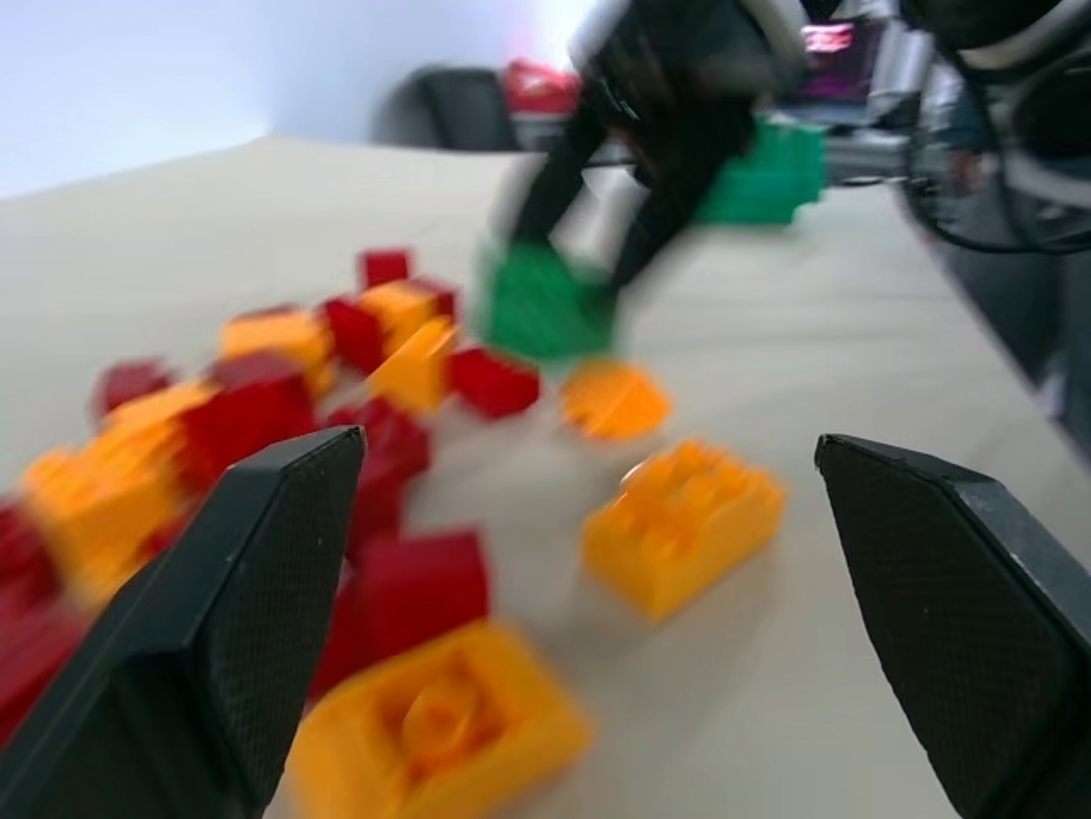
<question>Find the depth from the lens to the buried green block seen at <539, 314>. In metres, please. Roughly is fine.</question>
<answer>0.22 m</answer>
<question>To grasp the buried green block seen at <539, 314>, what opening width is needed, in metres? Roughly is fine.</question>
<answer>0.04 m</answer>
